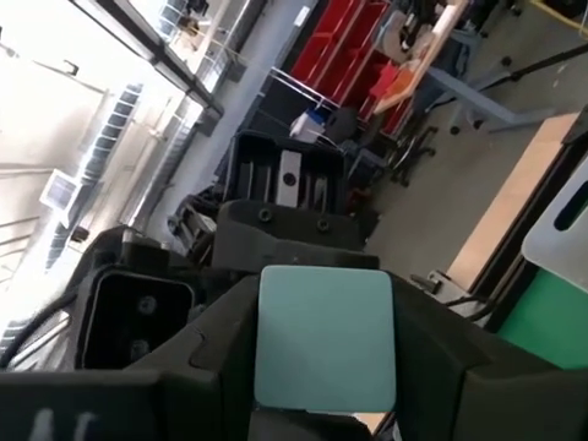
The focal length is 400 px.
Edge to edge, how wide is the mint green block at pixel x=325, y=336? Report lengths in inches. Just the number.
1.1
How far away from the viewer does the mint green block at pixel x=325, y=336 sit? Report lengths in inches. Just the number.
3.2
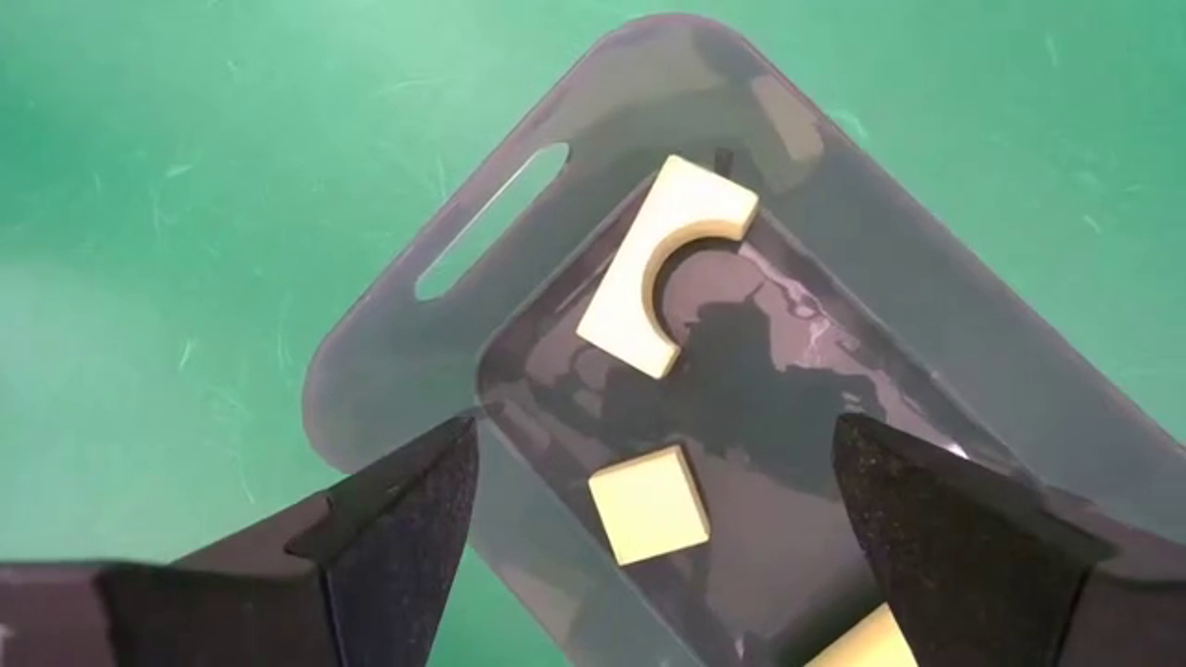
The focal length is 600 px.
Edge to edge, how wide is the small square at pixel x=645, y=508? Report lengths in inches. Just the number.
1.3
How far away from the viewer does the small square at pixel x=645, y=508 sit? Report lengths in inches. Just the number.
7.4
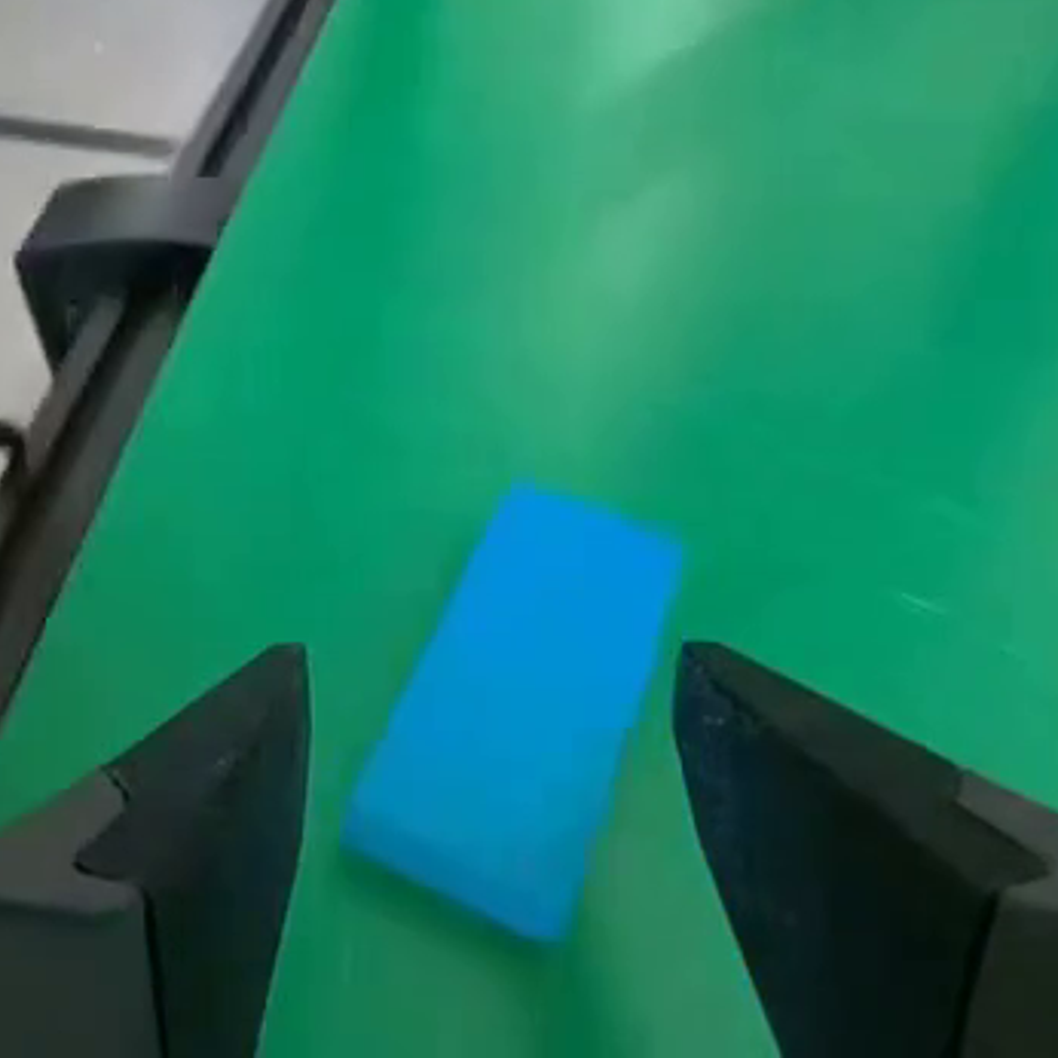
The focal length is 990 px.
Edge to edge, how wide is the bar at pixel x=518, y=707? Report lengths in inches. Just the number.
1.1
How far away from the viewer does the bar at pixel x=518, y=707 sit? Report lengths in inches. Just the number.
5.2
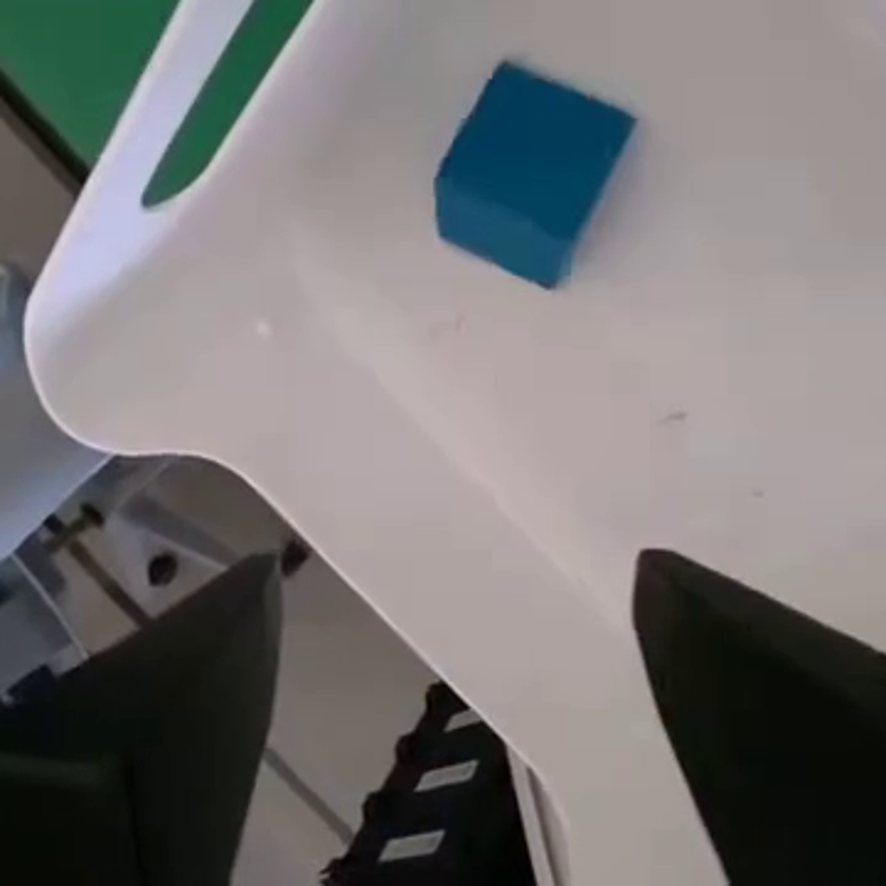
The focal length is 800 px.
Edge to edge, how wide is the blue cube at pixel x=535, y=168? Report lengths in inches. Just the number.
1.3
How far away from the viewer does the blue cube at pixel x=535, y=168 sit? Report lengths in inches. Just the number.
6.2
